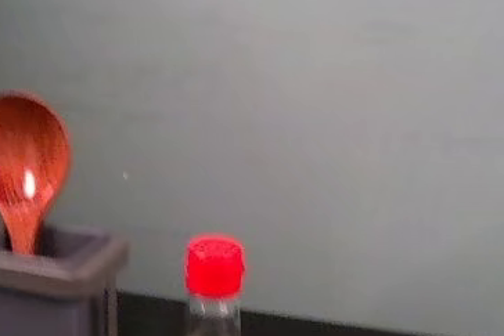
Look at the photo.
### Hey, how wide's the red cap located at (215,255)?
2.9 centimetres

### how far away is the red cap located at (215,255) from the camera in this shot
26.7 centimetres

